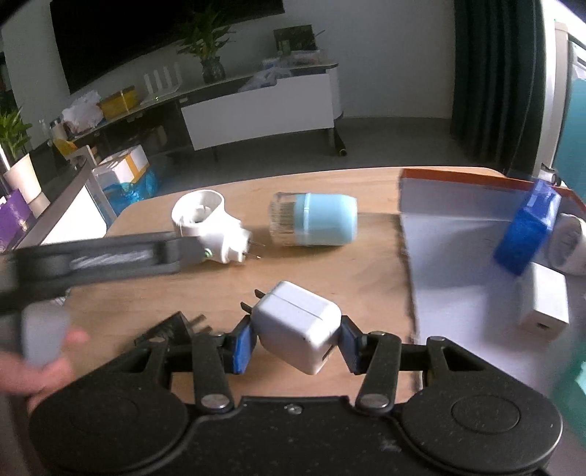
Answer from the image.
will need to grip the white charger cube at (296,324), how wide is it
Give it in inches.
1.6 inches
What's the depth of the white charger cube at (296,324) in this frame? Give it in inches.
4.3 inches
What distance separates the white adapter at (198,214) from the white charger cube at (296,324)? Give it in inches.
6.3 inches
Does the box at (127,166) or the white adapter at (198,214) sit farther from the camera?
the box
